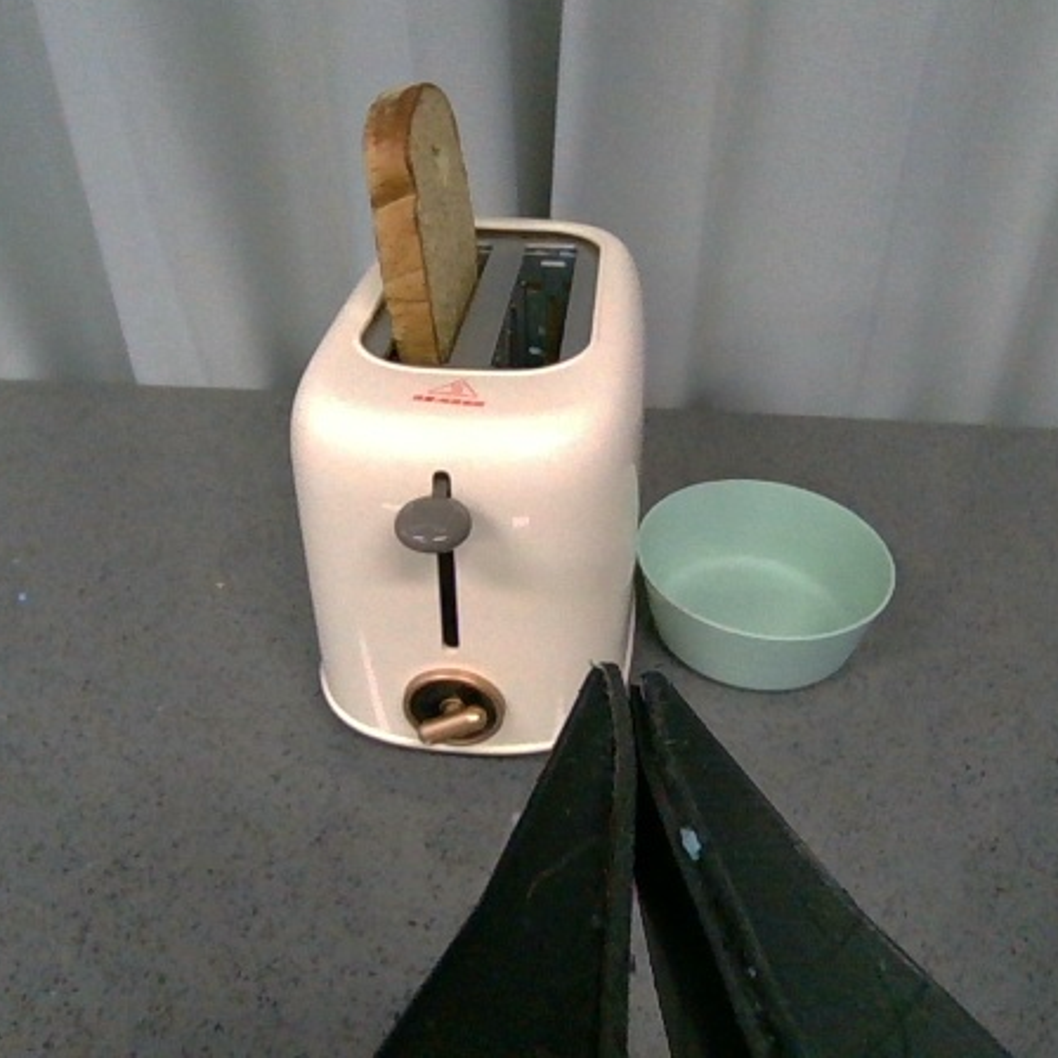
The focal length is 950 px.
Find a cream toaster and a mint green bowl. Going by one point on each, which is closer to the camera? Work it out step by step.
Cream toaster: at (466, 490), depth ≈ 30.3 cm
Mint green bowl: at (768, 579), depth ≈ 49.7 cm
Comparison: 30.3 < 49.7
Answer: cream toaster
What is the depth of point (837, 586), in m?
0.472
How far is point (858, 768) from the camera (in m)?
0.394
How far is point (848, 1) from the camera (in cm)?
50.5
